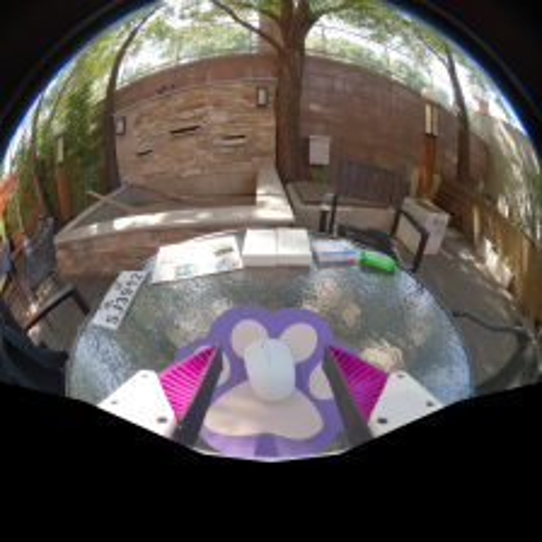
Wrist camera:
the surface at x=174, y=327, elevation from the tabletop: 0 centimetres.
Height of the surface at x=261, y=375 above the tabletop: 5 centimetres.
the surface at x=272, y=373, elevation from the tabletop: 6 centimetres.
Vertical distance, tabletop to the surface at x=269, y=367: 6 centimetres.
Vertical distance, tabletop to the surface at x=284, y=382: 5 centimetres.
